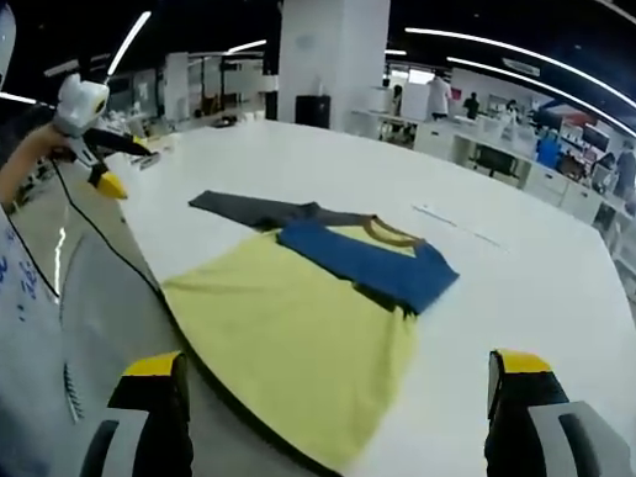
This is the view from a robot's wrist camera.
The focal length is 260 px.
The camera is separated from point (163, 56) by 168 in.
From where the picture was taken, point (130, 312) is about 13 in away.
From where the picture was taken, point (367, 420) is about 9 in away.
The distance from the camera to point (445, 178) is 34 in.
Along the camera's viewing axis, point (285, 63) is 114 in out.
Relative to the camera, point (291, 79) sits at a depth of 116 in.
